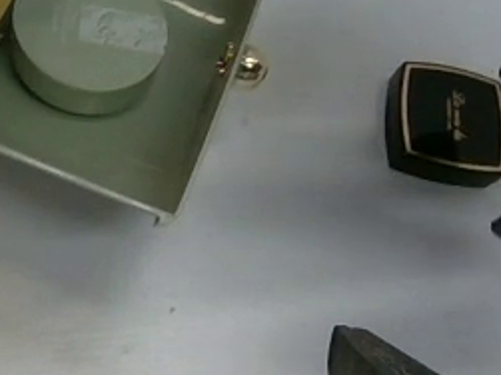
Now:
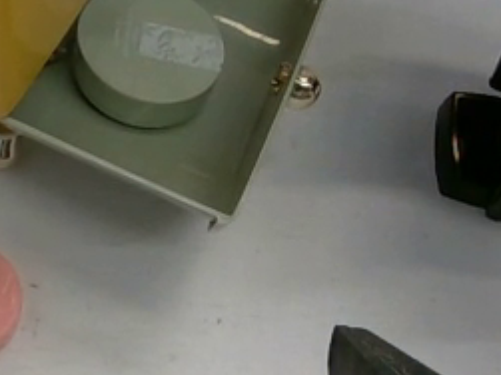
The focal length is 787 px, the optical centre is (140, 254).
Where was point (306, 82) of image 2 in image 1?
[251, 63]
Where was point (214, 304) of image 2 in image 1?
[167, 292]
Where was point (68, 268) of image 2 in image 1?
[16, 263]
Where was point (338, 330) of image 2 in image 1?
on the gripper
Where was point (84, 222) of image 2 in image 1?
[31, 214]
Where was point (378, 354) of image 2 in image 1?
on the gripper
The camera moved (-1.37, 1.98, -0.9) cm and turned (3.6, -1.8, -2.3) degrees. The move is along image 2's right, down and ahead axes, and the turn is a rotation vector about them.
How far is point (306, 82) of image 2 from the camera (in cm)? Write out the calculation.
Match in image 1: (251, 63)
Lens distortion: small
Without the rotation = (251, 63) rotated by (-3.6, 1.8, 2.3) degrees = (281, 119)
Disparity in y = 119 - 82 = 37 px
Pixels from centre = 119 - 254 = -135 px
Depth = (focal length * move down - pixels from centre * move ahead) / disparity = (787 * 1.98 - (-135) * (-0.9)) / 37 = (1558.26 - 121.5) / 37 = 1436.76 / 37 = 38.8 cm
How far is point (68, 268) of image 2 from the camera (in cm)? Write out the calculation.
Match in image 1: (16, 263)
Lens distortion: small
Without the rotation = (16, 263) rotated by (-3.6, 1.8, 2.3) degrees = (40, 308)
Disparity in y = 308 - 268 = 40 px
Pixels from centre = 308 - 254 = 54 px
Depth = (focal length * move down - pixels from centre * move ahead) / disparity = (787 * 1.98 - 54 * (-0.9)) / 40 = (1558.26 - (-48.6)) / 40 = 1606.86 / 40 = 40.2 cm
